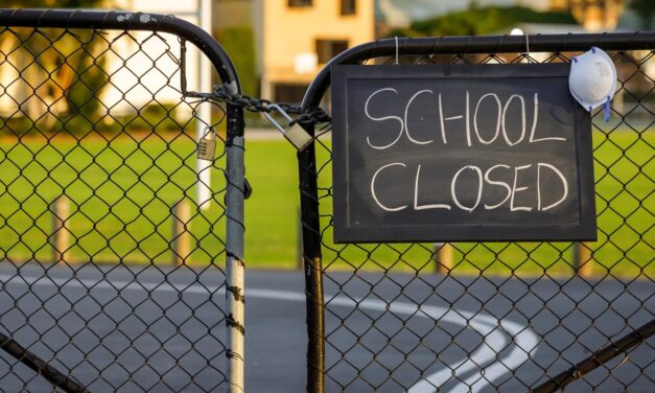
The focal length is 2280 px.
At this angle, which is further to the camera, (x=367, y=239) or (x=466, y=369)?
(x=466, y=369)

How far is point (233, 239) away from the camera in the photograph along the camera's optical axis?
7766 millimetres

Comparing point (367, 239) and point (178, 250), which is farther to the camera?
point (178, 250)

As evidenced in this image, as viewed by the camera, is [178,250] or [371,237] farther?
[178,250]

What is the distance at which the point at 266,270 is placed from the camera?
23453 mm

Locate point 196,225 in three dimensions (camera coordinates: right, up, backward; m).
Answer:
(-1.92, -0.42, -33.47)

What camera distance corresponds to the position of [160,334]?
1568 cm

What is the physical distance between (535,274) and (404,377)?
35.6 ft

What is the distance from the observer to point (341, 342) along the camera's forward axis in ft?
50.6

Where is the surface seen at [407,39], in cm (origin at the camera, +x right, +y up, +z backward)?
(28, 55, -793)

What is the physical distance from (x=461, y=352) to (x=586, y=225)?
704 centimetres

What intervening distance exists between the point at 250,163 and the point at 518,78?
56393mm

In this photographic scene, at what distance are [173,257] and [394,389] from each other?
42.8 feet

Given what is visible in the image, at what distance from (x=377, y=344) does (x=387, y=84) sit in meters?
7.93

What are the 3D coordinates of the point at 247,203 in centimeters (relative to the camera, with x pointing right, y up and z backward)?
(-144, -12, -4075)

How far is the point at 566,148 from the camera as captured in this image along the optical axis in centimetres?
766

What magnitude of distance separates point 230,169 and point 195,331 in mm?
8325

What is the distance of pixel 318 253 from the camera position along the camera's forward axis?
797 cm

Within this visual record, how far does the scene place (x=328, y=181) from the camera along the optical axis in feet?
142

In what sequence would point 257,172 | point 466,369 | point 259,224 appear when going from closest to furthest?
1. point 466,369
2. point 259,224
3. point 257,172

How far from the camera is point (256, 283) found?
835 inches

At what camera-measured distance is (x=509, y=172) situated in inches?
301

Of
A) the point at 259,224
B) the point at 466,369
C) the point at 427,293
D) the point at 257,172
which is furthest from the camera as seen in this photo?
the point at 257,172
